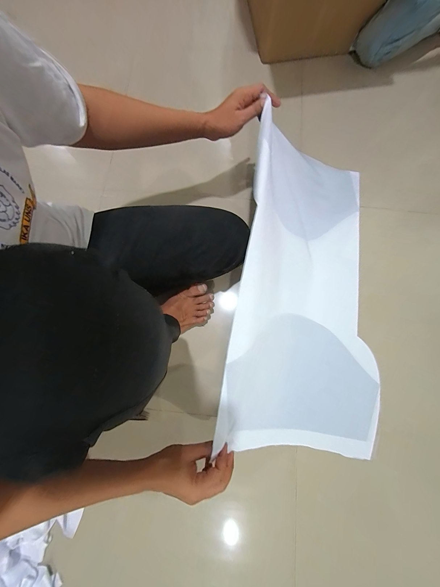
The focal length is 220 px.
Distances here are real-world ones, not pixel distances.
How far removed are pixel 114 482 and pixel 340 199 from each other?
0.837 m

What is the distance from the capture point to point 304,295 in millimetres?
619

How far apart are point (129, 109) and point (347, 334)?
2.243 ft

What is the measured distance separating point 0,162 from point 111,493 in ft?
1.478

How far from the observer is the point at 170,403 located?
1.788 ft

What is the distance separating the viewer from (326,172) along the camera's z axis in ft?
2.131

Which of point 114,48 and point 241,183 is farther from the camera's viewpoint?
point 114,48

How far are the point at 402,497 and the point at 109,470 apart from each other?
34.01 inches

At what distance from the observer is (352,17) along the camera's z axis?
66.2cm

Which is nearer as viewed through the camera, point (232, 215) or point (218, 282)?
point (232, 215)

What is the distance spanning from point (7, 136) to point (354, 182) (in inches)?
31.02

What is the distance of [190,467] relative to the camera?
37.6 centimetres

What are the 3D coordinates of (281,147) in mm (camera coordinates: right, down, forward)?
(141, -337, 512)

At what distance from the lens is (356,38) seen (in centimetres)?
72.8

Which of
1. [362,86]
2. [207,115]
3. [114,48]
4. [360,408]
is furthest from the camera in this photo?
[114,48]

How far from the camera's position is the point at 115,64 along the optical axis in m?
1.406

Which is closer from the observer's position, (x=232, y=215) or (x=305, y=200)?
(x=232, y=215)

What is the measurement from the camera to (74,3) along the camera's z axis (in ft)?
3.988

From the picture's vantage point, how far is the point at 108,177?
2.186 feet

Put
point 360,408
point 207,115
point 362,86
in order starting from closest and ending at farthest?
point 207,115, point 360,408, point 362,86

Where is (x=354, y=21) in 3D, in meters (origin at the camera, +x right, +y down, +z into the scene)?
(0.410, -0.829, 0.674)

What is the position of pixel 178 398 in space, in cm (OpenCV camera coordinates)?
(-10.4, 26.0, 55.1)

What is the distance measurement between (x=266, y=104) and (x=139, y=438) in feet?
2.549
